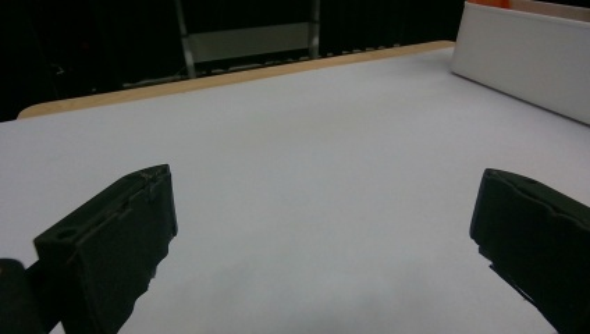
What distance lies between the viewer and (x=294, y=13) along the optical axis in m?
1.747

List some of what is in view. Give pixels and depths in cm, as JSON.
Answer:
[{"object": "tray wall", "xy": [522, 63], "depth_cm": 35.9}]

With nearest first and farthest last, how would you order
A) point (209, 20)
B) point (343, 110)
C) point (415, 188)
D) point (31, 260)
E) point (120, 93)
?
point (31, 260)
point (415, 188)
point (343, 110)
point (120, 93)
point (209, 20)

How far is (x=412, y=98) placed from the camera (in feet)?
1.246

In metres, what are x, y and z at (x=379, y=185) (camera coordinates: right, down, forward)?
(0.068, 0.015, 0.245)

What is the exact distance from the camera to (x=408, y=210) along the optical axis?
223mm

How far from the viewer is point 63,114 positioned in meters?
0.341

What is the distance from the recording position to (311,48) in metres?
1.869

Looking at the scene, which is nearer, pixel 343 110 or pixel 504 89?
pixel 343 110

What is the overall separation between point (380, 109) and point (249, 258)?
9.66 inches

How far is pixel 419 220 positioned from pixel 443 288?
5.3cm

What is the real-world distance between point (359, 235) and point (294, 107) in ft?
0.650

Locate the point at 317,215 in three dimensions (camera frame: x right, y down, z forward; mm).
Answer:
(16, 34, 219)

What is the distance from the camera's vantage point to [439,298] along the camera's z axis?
0.552 feet

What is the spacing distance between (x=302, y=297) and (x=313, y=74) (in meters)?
0.352

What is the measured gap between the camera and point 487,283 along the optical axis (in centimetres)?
17.6

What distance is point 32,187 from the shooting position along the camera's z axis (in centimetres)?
24.0

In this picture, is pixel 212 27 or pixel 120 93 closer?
pixel 120 93
